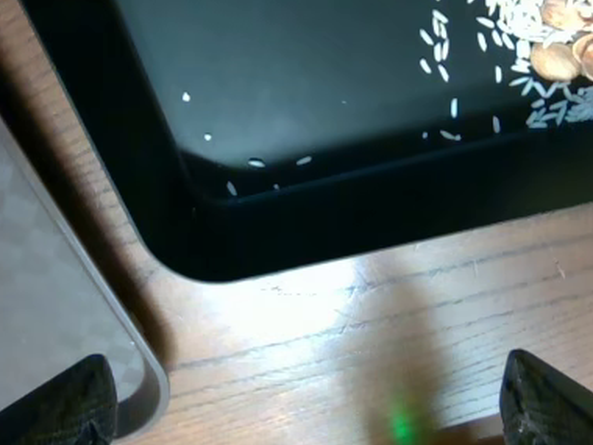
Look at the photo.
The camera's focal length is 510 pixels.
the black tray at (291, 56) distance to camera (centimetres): 18
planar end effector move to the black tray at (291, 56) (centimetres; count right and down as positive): 0, -5
